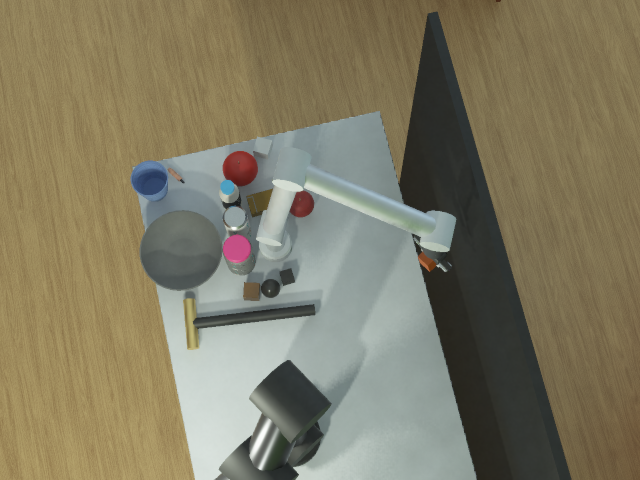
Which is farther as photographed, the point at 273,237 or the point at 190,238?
the point at 190,238

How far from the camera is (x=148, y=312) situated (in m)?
3.27

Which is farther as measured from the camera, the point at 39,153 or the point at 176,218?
the point at 39,153

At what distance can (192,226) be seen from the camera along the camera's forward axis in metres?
2.56

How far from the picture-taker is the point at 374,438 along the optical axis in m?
2.45

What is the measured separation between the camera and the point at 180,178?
2.60 meters

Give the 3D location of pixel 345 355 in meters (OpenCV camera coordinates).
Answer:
(0.056, 0.253, 2.500)

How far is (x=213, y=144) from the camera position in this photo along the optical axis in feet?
11.13

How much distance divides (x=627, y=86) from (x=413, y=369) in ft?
4.56

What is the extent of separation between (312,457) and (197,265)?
0.50 m

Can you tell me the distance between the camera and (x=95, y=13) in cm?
351.0

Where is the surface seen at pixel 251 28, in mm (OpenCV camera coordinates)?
(-209, -646, 3489)

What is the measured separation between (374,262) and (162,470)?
39.56 inches

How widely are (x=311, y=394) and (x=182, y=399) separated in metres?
0.60

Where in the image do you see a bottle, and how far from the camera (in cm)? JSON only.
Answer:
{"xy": [229, 194], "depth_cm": 247.6}

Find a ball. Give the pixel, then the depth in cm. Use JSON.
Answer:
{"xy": [270, 288], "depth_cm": 249.8}

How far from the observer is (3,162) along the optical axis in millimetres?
3390

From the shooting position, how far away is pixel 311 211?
2.56 meters

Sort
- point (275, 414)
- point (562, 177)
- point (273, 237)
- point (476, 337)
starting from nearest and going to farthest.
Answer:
point (275, 414) → point (273, 237) → point (476, 337) → point (562, 177)
